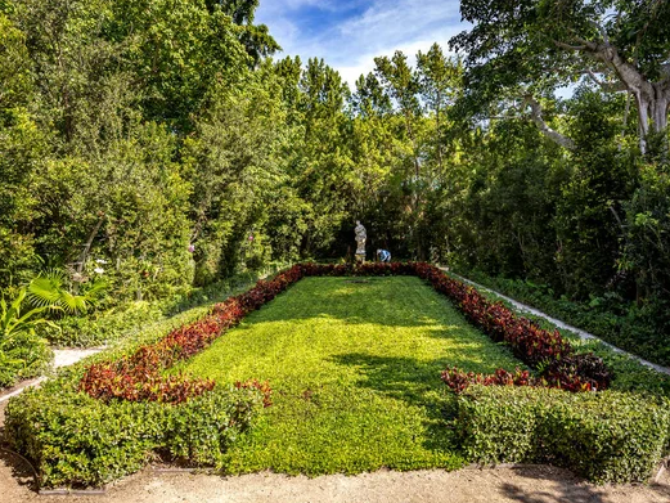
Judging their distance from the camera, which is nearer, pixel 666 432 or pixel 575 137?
pixel 666 432

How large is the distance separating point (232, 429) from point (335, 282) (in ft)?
39.4

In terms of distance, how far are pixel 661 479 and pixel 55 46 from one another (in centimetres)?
1461

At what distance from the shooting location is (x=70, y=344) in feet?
26.2

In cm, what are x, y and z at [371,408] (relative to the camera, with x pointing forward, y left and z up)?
(499, -50, -216)

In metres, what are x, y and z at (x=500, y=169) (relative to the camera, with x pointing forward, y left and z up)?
(14.93, -6.97, 3.45)

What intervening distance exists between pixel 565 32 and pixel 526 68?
1.52 metres

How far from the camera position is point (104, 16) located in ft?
42.5

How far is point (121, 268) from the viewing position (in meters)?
9.60

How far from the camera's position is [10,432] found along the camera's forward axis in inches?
170

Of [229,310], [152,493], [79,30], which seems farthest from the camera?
[79,30]

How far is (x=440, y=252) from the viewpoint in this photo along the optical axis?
22.3m

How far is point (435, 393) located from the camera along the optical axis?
17.9 feet

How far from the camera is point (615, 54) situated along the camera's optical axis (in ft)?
34.2

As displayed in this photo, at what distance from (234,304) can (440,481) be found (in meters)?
7.37

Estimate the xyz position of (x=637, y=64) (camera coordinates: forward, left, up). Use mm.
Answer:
(10262, -8891, 5481)

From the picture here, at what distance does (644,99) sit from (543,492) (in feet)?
39.6

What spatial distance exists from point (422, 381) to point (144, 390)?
3986 mm

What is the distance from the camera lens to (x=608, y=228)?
29.9 ft

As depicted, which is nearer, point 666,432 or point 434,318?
point 666,432

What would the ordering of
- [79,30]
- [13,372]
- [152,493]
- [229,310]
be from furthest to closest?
[79,30] → [229,310] → [13,372] → [152,493]

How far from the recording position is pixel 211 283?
14.4 metres
